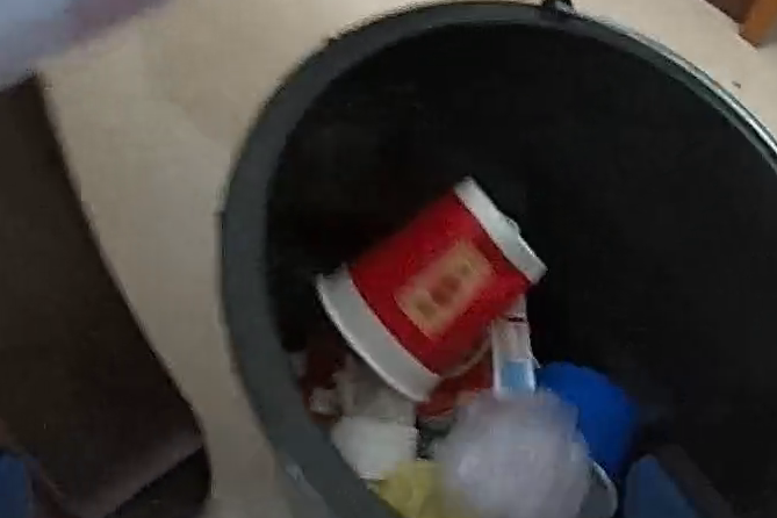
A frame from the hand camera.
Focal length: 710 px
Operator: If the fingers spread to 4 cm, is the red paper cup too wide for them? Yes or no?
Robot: Yes
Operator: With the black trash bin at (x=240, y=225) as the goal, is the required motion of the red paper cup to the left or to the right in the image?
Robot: left
